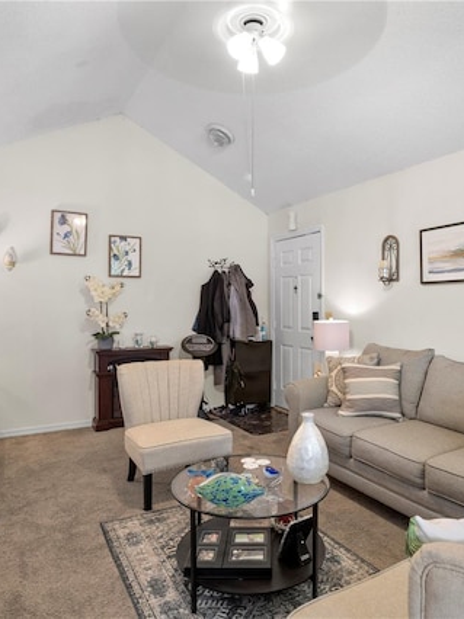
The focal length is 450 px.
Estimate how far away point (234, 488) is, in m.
1.924
